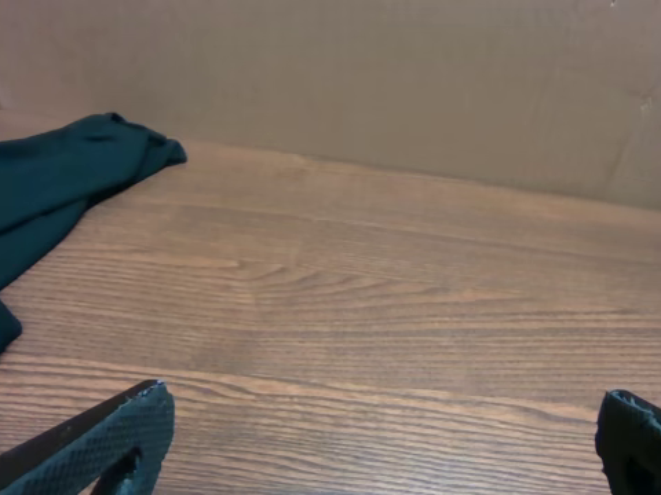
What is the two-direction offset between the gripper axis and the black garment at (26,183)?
left by 31.1 cm, down by 4.5 cm
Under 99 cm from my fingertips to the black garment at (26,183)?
yes
